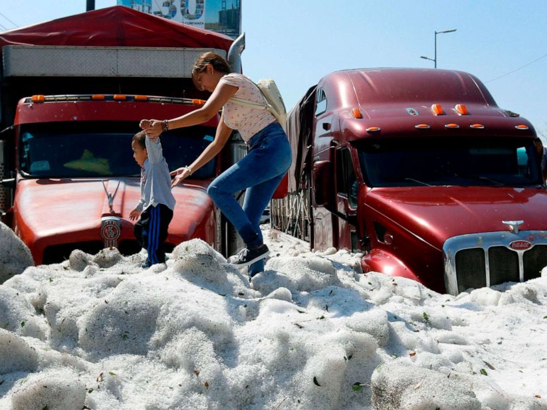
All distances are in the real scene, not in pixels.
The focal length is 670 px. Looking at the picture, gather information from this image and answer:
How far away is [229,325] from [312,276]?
3.52 ft

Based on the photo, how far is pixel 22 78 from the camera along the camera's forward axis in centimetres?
783

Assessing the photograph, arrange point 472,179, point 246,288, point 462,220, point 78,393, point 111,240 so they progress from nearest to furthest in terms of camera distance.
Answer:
point 78,393
point 246,288
point 111,240
point 462,220
point 472,179

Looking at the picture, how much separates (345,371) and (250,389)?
1.54 feet

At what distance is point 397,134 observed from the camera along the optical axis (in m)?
7.69

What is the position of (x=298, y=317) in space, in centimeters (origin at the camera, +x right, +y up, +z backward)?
(14, -62, -368)

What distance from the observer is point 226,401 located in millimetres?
3100

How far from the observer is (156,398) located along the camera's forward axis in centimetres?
306

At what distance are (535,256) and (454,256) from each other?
0.86m

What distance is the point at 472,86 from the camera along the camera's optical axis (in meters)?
9.13

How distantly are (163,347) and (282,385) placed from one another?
0.64 metres

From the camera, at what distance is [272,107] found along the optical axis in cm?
460

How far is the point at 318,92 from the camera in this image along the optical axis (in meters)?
10.1

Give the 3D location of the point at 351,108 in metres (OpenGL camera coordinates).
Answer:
(0.99, 1.22, -8.56)

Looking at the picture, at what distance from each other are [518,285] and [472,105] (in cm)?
382

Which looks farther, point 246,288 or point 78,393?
point 246,288

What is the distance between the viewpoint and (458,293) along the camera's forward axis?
6176 millimetres

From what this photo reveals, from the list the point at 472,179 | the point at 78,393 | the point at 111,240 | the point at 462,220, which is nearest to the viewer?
the point at 78,393

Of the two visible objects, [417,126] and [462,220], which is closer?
[462,220]

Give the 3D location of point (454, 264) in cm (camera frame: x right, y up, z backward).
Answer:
(164, -54, -614)

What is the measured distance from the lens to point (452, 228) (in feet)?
20.8

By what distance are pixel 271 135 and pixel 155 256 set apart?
3.95 feet
